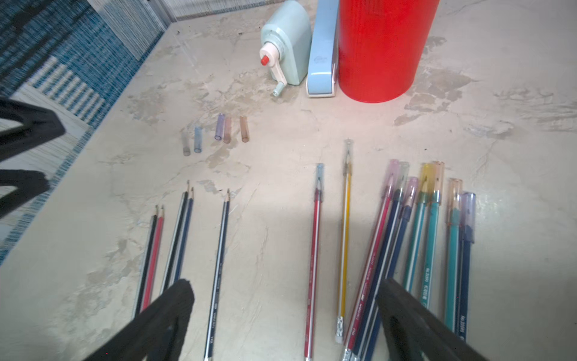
Straight-line range from the fingertips to the blue pencil @ (467, 214): twenty centimetres.
From the fingertips, the distance to the yellow pencil @ (349, 142) comes to twenty-one centimetres.
